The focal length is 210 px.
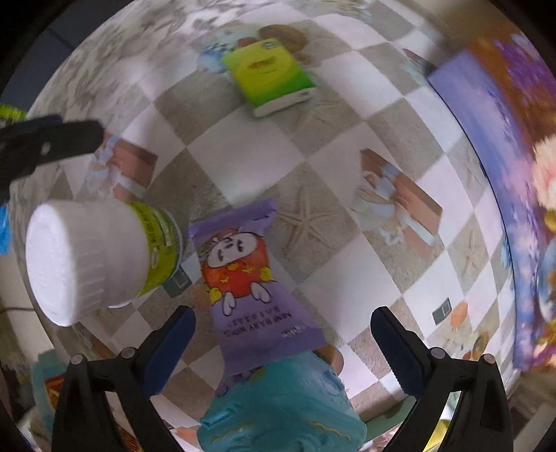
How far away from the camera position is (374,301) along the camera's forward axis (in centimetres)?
15.4

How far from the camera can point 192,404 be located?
0.517 ft

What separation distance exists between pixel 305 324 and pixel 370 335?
0.282 ft

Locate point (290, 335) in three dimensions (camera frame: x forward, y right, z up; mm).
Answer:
(104, 5, -47)

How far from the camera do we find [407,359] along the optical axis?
66 millimetres

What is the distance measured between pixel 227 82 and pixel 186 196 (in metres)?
0.101

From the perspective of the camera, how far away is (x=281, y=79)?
0.114 metres

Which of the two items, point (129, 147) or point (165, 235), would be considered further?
point (129, 147)

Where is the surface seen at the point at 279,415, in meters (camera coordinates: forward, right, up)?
(0.069, -0.001, -0.071)

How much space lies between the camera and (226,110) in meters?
0.136

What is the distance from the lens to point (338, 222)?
0.147 meters

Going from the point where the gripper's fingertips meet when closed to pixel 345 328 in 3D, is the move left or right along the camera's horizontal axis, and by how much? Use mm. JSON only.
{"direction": "right", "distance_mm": 49}

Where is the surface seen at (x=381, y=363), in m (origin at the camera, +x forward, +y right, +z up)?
(0.160, 0.092, -0.110)

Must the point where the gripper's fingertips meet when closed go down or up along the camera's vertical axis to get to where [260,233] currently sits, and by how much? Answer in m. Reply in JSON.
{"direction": "up", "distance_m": 0.043}

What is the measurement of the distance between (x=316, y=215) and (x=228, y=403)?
4.98 inches

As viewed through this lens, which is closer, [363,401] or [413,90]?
[413,90]

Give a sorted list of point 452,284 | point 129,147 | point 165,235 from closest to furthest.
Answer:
point 165,235, point 129,147, point 452,284

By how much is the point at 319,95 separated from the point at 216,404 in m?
0.216

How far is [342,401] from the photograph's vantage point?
0.309 feet

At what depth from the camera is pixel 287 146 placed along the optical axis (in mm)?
141

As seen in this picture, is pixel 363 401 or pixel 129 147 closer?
pixel 129 147

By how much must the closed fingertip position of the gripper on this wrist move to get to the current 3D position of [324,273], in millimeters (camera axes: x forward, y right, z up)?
(21, 29, 16)

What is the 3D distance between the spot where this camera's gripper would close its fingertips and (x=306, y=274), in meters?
0.031

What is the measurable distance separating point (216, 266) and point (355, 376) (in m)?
0.156

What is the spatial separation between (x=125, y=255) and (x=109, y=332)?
0.152 meters

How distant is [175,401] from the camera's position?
0.157m

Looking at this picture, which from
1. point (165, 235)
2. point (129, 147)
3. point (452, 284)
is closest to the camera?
point (165, 235)
